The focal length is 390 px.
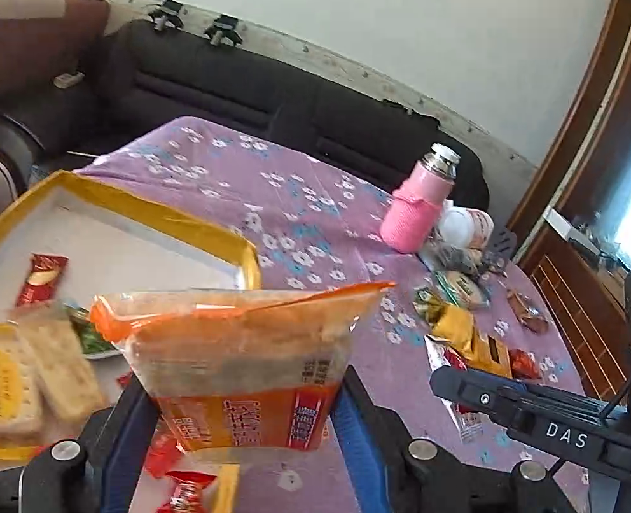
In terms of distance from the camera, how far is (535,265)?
150.0 centimetres

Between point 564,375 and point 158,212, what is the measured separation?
0.665 m

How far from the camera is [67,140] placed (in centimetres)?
114.2

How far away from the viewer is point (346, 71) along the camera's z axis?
5.511 feet

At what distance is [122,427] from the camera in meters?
0.076

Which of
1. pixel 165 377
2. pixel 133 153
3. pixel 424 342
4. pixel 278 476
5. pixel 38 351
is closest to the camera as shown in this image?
pixel 165 377

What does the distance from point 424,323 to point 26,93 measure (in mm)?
1486

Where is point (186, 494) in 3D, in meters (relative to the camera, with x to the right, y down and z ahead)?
(-0.069, 0.138, 0.187)

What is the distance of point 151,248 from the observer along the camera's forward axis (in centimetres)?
36.7

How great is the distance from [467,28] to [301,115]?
96.4 centimetres

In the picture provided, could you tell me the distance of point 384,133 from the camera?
1.641 meters

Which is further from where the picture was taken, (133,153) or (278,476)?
(133,153)

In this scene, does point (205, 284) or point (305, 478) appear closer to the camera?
point (305, 478)

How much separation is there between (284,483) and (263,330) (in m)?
0.210

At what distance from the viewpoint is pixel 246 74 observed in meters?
1.474

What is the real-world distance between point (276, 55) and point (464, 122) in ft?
3.148

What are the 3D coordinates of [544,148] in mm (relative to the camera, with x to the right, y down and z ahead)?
(1297, -592, 1854)

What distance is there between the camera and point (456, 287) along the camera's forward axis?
0.602 metres

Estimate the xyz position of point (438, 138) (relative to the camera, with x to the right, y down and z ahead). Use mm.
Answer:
(581, -537, 1695)

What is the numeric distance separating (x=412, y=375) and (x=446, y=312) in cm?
13.2

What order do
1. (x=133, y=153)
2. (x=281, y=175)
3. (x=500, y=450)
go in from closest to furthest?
(x=500, y=450) < (x=133, y=153) < (x=281, y=175)

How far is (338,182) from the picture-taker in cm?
77.3

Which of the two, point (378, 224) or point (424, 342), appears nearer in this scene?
point (424, 342)
